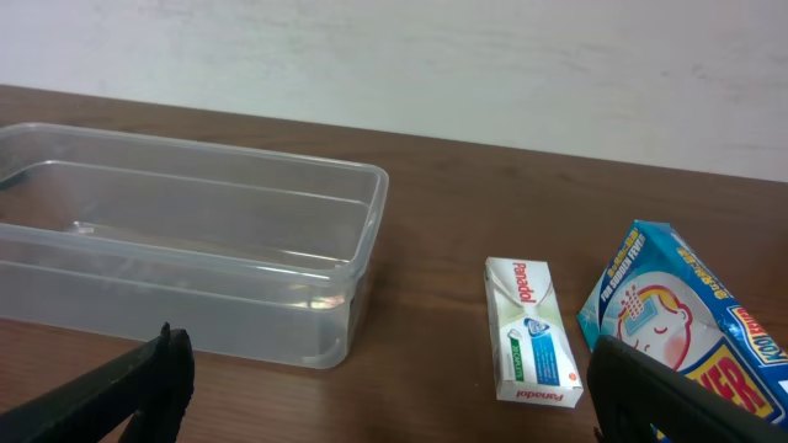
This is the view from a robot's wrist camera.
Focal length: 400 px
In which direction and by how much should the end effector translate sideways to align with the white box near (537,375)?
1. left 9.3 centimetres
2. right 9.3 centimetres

2

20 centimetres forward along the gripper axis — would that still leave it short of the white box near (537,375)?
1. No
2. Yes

1

